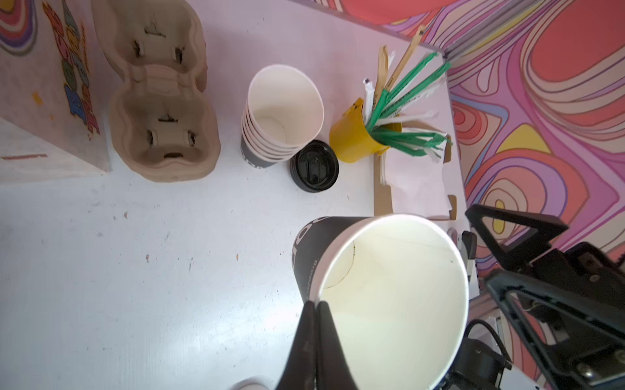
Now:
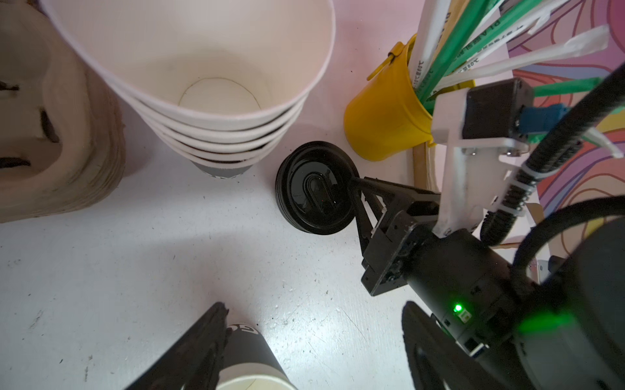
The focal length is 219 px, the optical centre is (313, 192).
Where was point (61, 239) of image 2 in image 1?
[177, 196]
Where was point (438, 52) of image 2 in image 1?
[373, 112]
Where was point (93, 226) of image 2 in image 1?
[192, 190]
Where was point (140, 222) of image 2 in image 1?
[214, 190]
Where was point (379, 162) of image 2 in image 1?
[351, 164]
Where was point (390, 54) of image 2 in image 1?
[354, 104]
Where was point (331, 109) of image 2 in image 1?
[321, 129]
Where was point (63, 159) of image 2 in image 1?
[210, 154]
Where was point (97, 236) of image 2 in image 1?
[193, 196]
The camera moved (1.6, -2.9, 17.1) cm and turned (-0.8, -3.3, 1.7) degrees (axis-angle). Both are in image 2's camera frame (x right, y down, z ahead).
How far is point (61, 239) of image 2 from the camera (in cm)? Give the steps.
In image 1: (177, 196)
Lens distortion: small
Without the rotation = (177, 196) rotated by (0.8, 3.3, -1.7) degrees = (194, 197)
Shift in x = 194 - 61 = 133 px
Pixels from centre = 194 - 313 = -119 px
Depth = (focal length * move right - pixels from centre * move ahead) / shift = (219 * 1.6 - (-119) * 17.1) / 133 = (350.4 - (-2034.9)) / 133 = 2385.3 / 133 = 17.9 cm
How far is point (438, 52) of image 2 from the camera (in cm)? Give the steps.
In image 1: (373, 112)
Lens distortion: small, but non-square pixels can throw off triangulation
Depth ~ 16.0 cm
